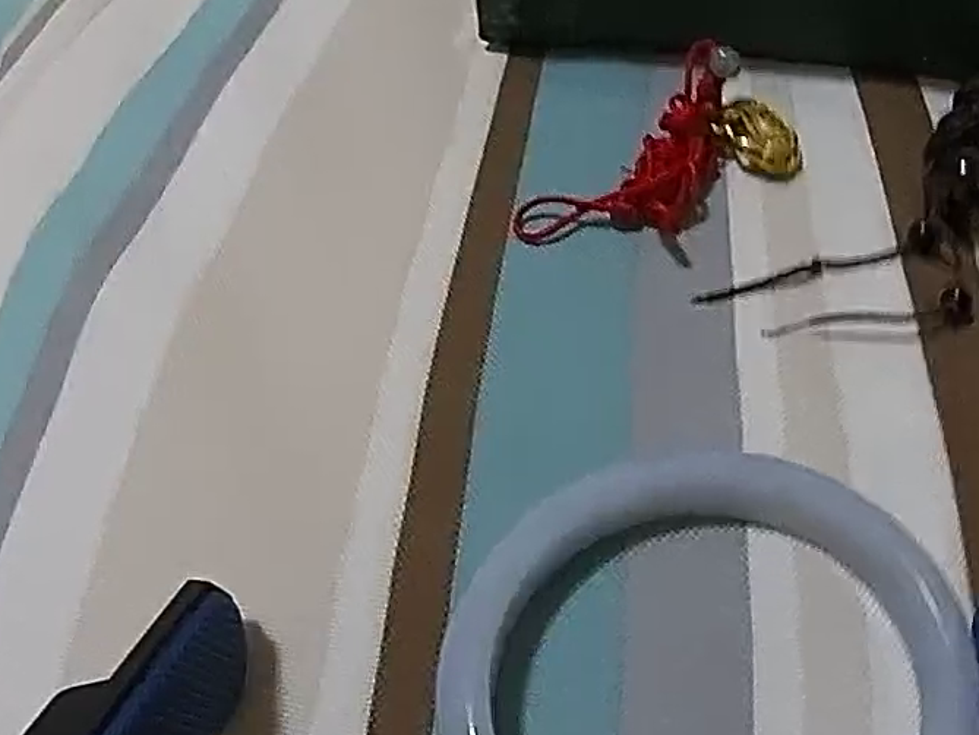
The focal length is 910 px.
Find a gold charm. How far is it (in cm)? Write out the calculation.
Location: (752, 135)
Edges: (724, 106), (794, 175)
Size in pixels = √((794 − 724)² + (175 − 106)²) = 98 px
Actual size ≈ 2.1 cm
Distance from the camera = focal length × actual size ÷ size in pixels = 910 × 2.1 ÷ 98 = 19.5 cm
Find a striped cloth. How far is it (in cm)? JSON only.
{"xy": [85, 267], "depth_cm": 15.7}
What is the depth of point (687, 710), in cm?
11.0
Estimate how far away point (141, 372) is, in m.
0.14
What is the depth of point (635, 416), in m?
0.14
